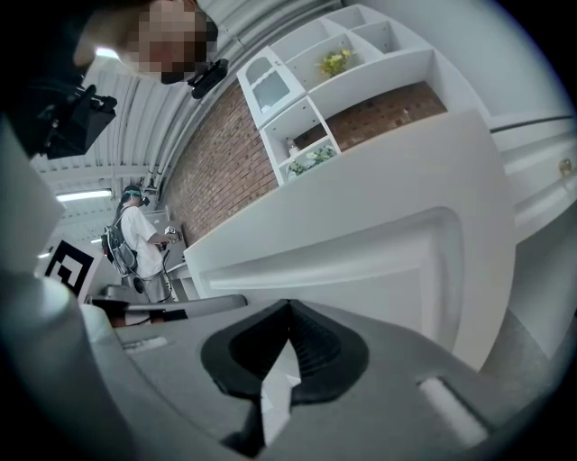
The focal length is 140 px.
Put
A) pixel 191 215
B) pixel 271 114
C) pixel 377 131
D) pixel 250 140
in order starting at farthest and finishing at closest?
1. pixel 191 215
2. pixel 250 140
3. pixel 377 131
4. pixel 271 114

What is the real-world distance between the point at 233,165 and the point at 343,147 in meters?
0.96

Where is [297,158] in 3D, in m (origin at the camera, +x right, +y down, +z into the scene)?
(0.028, -0.314, 0.544)

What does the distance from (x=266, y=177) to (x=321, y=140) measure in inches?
23.85

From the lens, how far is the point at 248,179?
1.08 meters

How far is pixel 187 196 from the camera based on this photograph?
1.70 m

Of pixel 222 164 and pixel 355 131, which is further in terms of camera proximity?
pixel 222 164

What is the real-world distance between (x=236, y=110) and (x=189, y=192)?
1254mm

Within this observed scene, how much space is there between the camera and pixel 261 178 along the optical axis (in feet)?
3.33

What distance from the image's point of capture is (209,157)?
4.259ft

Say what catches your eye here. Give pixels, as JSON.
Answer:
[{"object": "person", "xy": [140, 239]}]

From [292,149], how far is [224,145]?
0.94m

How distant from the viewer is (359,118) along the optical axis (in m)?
0.61

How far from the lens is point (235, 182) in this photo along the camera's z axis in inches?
45.42

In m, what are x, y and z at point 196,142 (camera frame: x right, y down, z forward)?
(-1.263, -1.182, 1.418)

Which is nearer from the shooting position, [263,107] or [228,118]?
[263,107]

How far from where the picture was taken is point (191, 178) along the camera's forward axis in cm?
155.7

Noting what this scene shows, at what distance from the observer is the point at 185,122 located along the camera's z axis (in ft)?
4.01
